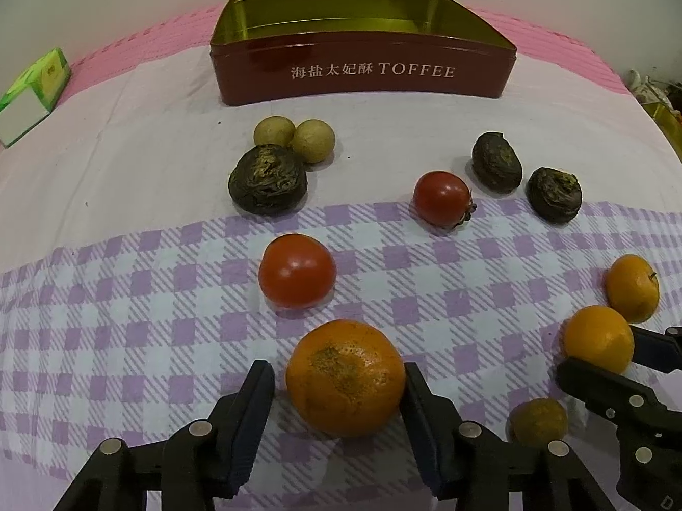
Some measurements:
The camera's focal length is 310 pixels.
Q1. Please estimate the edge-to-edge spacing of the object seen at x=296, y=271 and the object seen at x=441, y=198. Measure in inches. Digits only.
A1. 2.0

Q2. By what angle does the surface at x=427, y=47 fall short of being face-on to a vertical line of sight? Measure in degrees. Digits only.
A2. 89

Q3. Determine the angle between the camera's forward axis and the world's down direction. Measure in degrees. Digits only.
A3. 28

